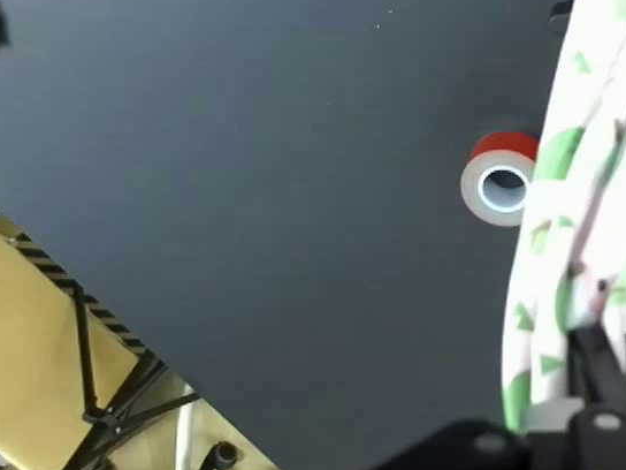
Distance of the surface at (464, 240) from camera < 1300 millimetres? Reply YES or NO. YES
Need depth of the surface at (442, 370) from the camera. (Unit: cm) 62.3 centimetres
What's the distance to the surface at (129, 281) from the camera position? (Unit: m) 0.668 metres
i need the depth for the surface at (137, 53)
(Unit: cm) 55.1 centimetres
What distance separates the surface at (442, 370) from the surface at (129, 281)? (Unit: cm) 24.5 centimetres
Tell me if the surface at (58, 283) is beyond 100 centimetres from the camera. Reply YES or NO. YES
